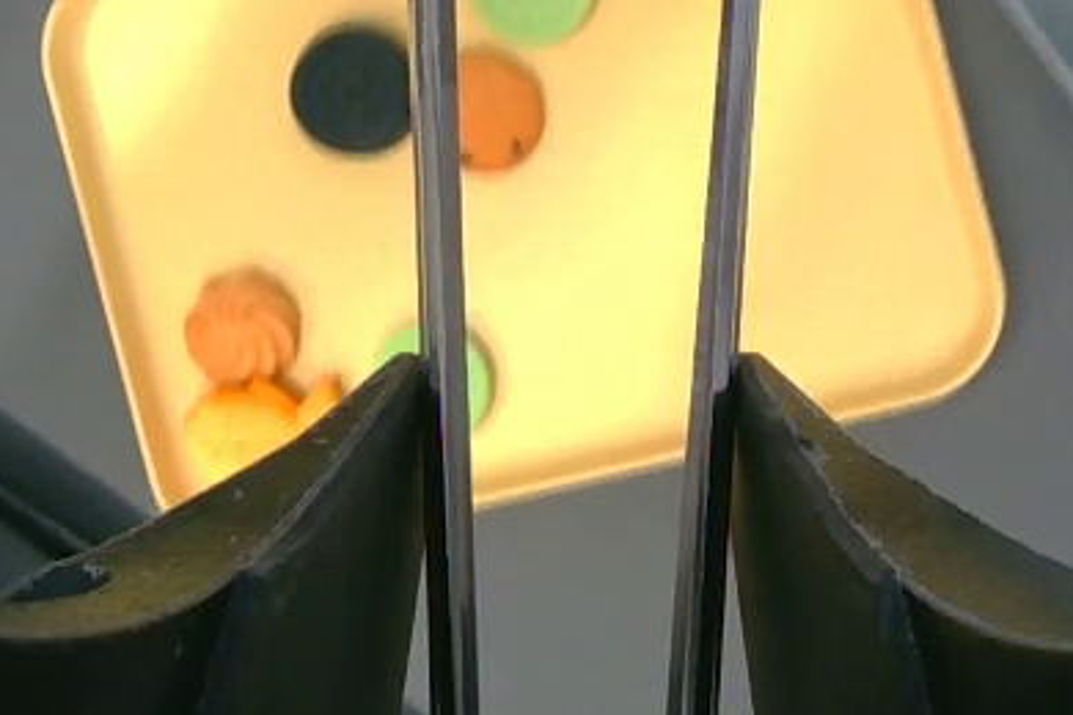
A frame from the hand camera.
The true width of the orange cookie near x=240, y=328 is 4.2 centimeters.
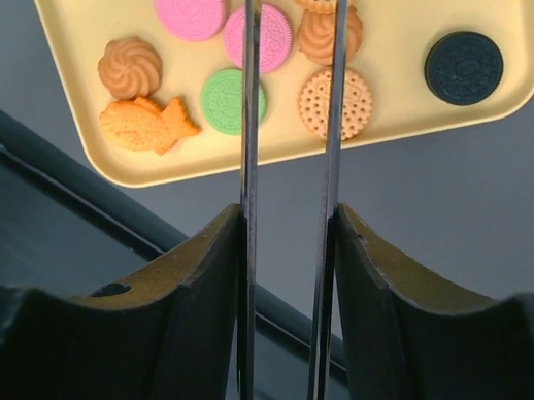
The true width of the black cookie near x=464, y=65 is 4.8 centimeters.
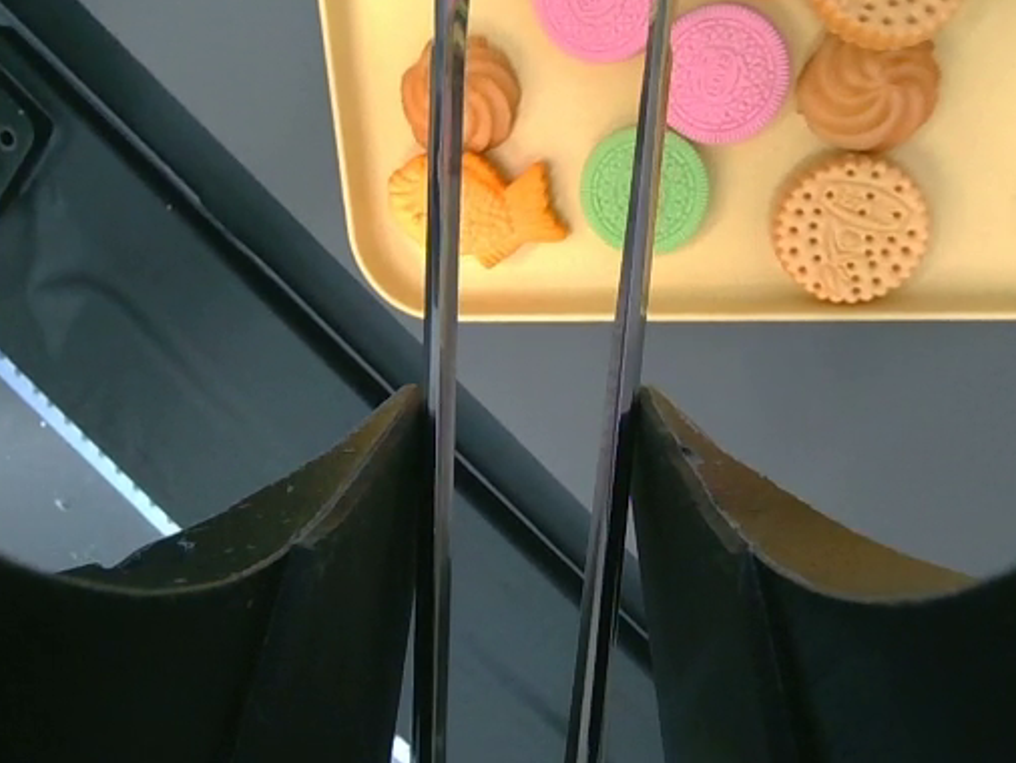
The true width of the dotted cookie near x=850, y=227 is 4.7 centimeters.
